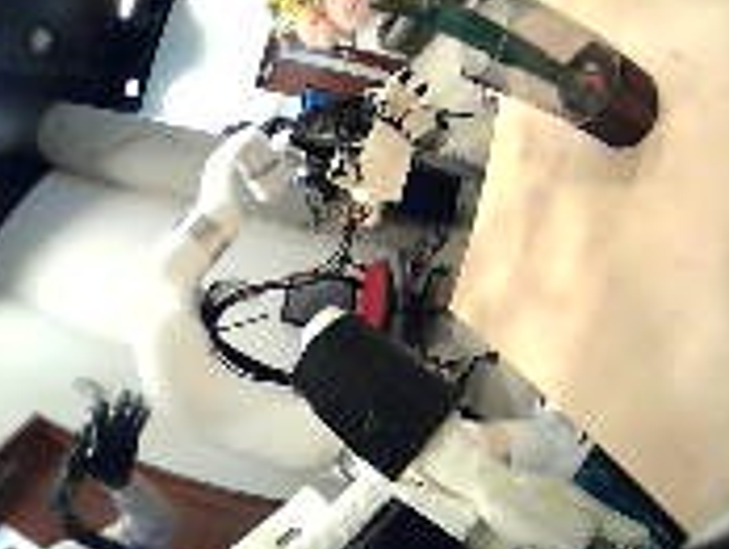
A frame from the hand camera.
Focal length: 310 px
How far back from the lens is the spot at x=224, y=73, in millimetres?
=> 2987 millimetres.
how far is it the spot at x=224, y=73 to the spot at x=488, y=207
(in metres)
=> Roughly 3.710 metres in a straight line.
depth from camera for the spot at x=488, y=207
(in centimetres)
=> The depth is 68.3 centimetres.
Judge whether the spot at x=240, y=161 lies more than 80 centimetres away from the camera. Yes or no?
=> no
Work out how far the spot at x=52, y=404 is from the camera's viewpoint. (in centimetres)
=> Close to 107.8 centimetres.
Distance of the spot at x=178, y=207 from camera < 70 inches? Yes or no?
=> no
